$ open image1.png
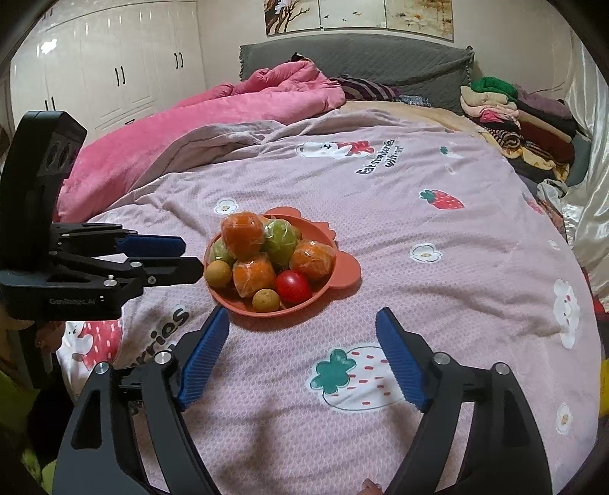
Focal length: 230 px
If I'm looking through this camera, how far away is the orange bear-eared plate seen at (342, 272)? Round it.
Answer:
about 20cm
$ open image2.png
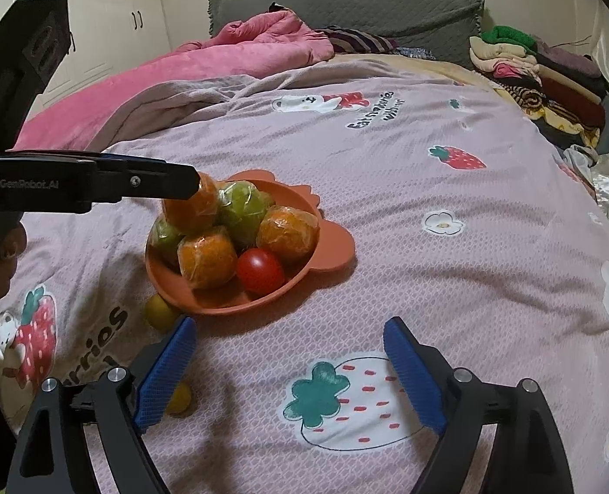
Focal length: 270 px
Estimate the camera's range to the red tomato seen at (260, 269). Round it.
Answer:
about 16cm
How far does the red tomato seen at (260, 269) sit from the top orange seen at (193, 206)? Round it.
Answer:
about 6cm
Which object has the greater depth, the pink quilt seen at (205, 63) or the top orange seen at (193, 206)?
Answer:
the pink quilt
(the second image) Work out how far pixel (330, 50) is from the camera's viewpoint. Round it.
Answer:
about 106cm
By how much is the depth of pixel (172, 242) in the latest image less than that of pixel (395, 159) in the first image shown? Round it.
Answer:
25cm
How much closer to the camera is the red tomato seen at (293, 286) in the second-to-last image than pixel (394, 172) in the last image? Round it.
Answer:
5cm
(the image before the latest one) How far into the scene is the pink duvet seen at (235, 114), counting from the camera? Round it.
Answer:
about 53cm
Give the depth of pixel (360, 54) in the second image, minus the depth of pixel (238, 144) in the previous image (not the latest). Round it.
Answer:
67cm
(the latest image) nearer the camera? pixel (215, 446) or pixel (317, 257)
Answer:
pixel (215, 446)
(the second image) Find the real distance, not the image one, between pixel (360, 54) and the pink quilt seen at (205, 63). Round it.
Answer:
about 108cm
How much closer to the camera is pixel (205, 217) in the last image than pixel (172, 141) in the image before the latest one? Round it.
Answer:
26cm
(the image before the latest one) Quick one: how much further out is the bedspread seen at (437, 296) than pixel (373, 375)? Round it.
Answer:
about 4cm
